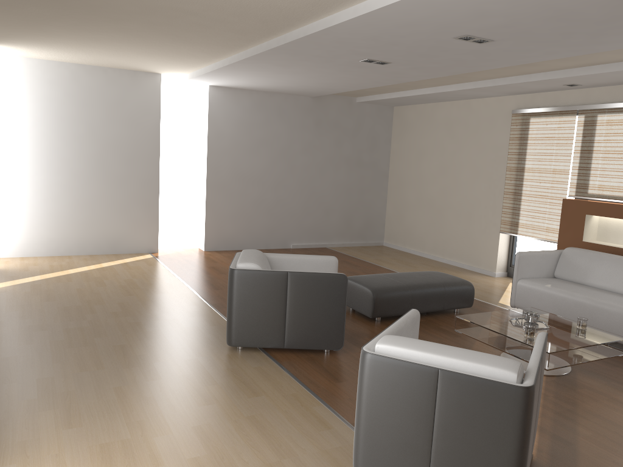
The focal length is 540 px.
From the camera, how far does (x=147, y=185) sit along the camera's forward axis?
782 cm

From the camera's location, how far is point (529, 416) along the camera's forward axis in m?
2.17

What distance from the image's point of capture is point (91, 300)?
535cm

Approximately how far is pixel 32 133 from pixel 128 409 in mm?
5205

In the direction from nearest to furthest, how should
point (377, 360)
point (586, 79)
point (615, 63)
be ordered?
point (377, 360) → point (615, 63) → point (586, 79)

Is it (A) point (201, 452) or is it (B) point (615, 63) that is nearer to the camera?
(A) point (201, 452)

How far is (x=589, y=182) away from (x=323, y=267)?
3605 millimetres

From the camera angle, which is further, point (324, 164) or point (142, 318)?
point (324, 164)

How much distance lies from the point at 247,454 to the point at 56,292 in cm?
369

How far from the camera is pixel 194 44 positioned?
5469 mm

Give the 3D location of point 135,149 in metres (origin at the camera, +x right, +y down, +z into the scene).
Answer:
(-2.50, -1.20, 7.67)

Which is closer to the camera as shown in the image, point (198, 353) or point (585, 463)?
point (585, 463)

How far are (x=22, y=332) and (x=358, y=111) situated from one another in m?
6.54

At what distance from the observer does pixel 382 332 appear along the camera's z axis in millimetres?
2745

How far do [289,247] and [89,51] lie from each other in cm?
427

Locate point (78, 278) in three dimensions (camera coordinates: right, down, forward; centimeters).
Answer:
(-267, 52, 620)

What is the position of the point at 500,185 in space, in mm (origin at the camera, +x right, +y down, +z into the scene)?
(2632, -665, 7517)

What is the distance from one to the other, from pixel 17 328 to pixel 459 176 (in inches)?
245

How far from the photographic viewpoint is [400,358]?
2.39m

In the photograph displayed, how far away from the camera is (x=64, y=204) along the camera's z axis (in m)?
7.34

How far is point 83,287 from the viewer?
581cm

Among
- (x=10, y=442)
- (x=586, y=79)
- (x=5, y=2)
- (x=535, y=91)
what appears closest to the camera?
(x=10, y=442)

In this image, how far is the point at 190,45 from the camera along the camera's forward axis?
18.1ft
